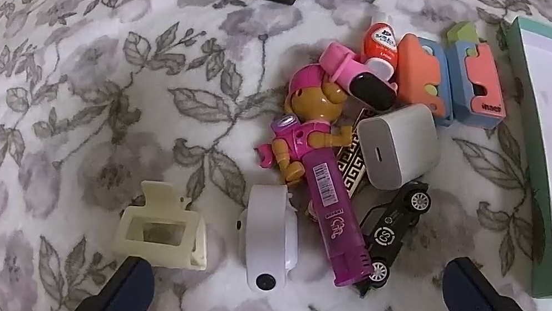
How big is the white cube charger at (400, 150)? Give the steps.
Physical size: about 4.0 cm
Endpoints: (391, 112), (409, 181)
Size in the image = sqrt((409 - 391)^2 + (181 - 112)^2) = 71 px
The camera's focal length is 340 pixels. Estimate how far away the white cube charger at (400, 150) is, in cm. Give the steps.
Distance = focal length * physical size / size in the image = 340 * 4.0 / 71 = 19.2 cm
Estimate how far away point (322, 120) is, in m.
0.209
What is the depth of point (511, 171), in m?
0.216
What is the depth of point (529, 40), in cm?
25.3
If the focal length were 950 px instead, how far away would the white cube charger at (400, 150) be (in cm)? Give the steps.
Distance = focal length * physical size / size in the image = 950 * 4.0 / 71 = 53.5 cm
